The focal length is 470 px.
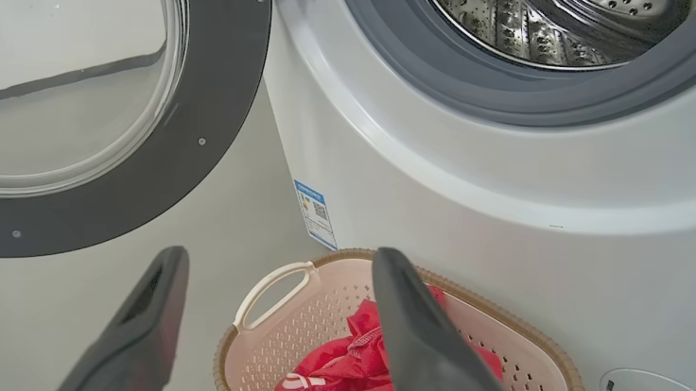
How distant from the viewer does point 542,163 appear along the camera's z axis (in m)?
0.365

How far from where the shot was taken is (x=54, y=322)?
2.058 ft

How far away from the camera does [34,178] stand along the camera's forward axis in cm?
37.0

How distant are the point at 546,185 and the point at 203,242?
0.540 m

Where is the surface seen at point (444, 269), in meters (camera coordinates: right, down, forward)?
(0.094, 0.074, 0.487)

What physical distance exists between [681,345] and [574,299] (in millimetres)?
69

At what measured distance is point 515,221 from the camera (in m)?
0.389

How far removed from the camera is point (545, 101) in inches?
13.20

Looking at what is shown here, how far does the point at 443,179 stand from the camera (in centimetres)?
43.4

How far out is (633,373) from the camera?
1.270 ft

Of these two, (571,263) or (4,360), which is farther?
(4,360)

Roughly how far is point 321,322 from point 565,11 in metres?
0.462

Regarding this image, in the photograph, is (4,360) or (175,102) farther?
(4,360)

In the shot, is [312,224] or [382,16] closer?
[382,16]

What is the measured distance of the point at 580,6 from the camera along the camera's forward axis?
582 millimetres

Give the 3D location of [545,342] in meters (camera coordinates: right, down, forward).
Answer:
(0.150, 0.114, 0.391)

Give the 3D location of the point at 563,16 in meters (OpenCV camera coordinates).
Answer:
(0.252, -0.213, 0.591)

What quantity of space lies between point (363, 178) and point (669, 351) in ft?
0.924

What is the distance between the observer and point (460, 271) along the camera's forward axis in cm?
47.1

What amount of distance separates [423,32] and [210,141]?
8.68 inches

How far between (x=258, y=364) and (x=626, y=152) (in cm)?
35.7
